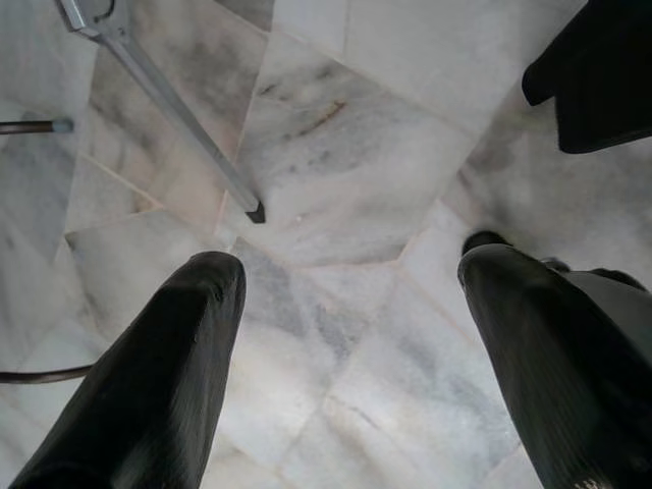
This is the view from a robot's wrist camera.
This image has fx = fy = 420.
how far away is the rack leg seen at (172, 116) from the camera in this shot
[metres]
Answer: Approximately 0.457 m.
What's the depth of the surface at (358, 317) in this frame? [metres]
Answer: 0.658 m.
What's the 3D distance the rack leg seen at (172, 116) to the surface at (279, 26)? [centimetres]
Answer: I get 28.1 cm.
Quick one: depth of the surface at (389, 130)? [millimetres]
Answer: Roughly 610 mm from the viewpoint.
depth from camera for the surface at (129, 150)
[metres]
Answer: The camera is 0.743 m from the surface at (129, 150).
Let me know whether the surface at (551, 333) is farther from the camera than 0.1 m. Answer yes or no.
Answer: No
